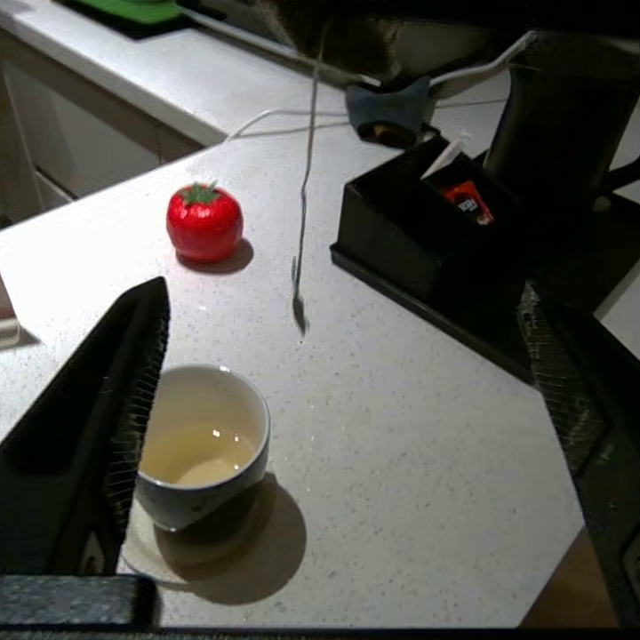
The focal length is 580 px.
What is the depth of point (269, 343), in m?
0.520
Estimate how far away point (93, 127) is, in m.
1.106
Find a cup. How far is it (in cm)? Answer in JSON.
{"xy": [209, 423], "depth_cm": 38.6}
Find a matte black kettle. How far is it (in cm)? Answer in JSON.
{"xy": [580, 81], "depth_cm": 52.9}
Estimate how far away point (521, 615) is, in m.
0.368
